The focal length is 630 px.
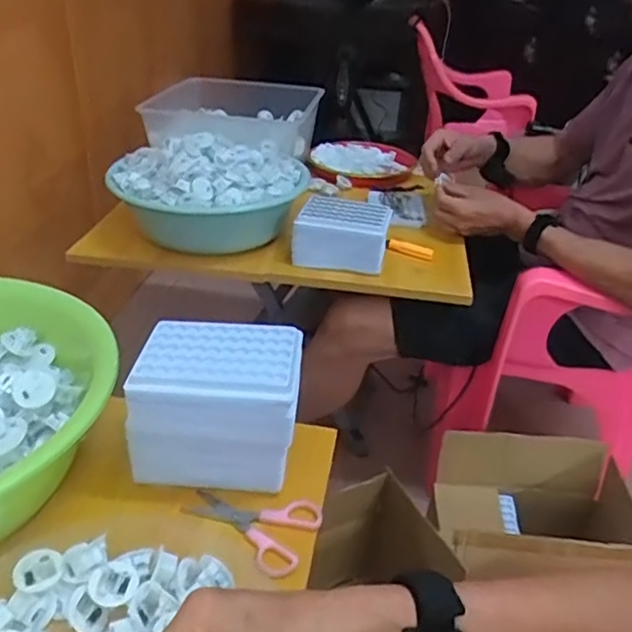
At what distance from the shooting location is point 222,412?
0.477m

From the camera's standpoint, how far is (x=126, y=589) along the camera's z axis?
435 mm

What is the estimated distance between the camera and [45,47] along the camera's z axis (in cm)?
113.7

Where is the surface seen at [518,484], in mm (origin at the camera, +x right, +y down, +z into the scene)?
(331, 275, 1023)

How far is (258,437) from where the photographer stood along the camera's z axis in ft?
1.615

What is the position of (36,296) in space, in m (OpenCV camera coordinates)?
(-0.269, -0.018, 0.602)

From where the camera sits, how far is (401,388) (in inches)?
58.06

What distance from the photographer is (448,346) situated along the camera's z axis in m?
0.984

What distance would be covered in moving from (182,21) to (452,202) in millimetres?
918

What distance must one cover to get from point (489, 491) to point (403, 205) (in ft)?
1.605

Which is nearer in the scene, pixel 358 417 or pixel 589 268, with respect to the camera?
pixel 589 268

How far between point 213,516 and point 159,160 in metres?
0.515

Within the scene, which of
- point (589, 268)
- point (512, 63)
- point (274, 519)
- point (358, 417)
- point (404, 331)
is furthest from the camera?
point (512, 63)

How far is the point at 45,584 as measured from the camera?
0.428m

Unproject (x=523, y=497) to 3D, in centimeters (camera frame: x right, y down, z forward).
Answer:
(34.1, 29.8, 102.8)

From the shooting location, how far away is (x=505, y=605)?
341mm

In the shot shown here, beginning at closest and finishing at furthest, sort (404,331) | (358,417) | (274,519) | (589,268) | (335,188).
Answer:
(274,519) < (589,268) < (404,331) < (335,188) < (358,417)

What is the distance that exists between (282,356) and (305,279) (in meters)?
0.379

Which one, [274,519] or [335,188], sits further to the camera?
[335,188]

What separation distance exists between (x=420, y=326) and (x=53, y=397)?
563mm

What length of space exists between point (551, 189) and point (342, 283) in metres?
0.553

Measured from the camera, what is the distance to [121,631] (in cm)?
41.3

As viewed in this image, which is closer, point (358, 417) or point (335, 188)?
point (335, 188)
